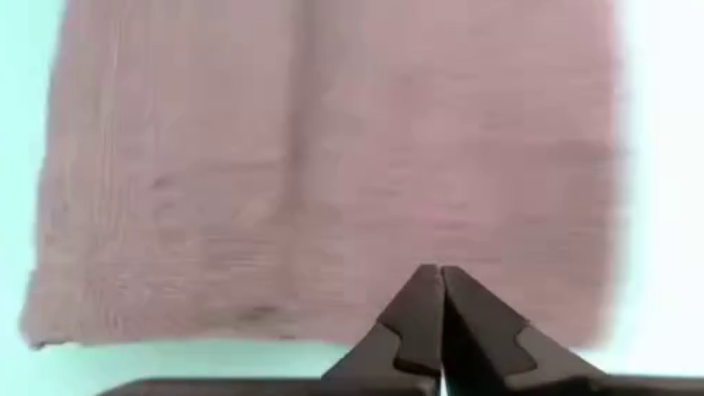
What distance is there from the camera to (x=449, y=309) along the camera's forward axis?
0.08 m

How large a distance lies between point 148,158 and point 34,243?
0.04 metres

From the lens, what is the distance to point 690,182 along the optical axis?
181 millimetres

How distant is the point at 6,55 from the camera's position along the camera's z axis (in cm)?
16.8

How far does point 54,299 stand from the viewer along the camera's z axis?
15.5 centimetres

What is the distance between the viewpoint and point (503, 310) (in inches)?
3.02

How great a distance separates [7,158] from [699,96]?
0.27 meters

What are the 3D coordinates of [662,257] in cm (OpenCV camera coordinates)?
(12.7, 2.4, 17.5)

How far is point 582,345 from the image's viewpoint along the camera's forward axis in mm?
166

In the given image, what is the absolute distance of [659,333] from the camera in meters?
0.17

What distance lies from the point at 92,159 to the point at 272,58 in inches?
2.81

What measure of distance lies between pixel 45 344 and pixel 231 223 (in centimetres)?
7.0

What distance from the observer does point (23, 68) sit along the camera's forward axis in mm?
167

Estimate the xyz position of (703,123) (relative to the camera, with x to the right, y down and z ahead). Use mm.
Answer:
(153, -33, 185)

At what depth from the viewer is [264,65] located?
17.2 centimetres

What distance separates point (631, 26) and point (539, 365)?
0.619ft

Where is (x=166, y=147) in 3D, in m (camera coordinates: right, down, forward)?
(-0.064, -0.018, 0.165)

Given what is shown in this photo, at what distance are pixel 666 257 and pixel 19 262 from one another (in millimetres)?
238
